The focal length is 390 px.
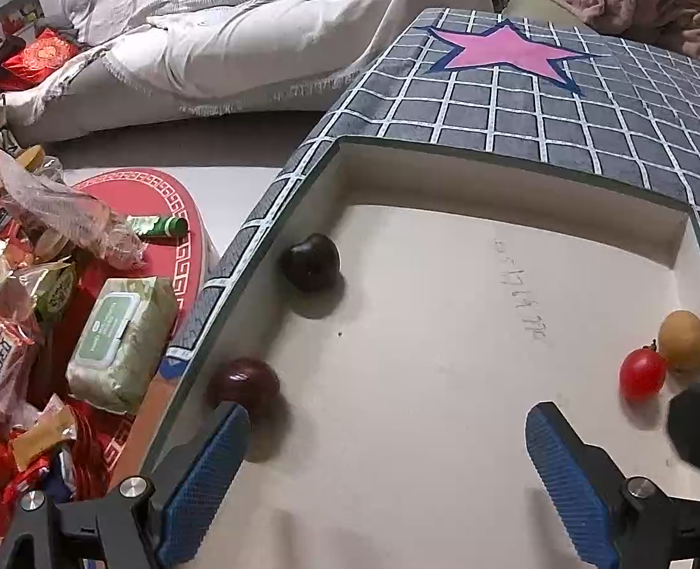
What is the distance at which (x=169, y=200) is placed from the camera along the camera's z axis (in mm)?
602

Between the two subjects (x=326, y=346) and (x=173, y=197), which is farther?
(x=173, y=197)

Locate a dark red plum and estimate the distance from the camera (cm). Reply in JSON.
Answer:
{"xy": [244, 385], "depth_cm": 14.3}

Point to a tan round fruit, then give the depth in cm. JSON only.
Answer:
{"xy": [682, 332], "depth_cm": 12.2}

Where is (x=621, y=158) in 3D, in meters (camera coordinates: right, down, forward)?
(0.197, -0.096, 0.230)

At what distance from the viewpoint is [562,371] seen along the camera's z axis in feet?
0.48

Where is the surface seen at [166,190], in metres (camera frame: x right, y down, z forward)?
(-0.322, -0.164, 0.622)

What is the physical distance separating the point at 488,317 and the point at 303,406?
0.09m

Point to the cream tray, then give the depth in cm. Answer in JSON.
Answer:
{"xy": [511, 193], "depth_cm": 19.6}

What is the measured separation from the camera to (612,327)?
153mm

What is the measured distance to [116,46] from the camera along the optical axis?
118.7 cm

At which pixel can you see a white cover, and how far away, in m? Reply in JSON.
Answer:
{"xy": [256, 20], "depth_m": 0.934}

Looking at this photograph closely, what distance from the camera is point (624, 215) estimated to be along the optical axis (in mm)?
173

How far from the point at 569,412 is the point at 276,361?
0.414ft

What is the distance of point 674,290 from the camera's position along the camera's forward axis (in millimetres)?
159

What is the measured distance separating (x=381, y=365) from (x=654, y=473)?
0.13 metres

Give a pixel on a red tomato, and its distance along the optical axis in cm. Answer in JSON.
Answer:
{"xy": [642, 373], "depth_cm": 12.1}

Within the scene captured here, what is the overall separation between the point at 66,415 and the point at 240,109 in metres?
1.07

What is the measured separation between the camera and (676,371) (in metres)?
0.13

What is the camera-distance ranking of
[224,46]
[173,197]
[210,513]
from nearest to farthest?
[210,513] → [173,197] → [224,46]

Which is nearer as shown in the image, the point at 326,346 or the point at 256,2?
the point at 326,346

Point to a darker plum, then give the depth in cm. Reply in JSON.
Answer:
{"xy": [311, 263], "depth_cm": 17.8}

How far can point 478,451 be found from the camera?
0.436 feet
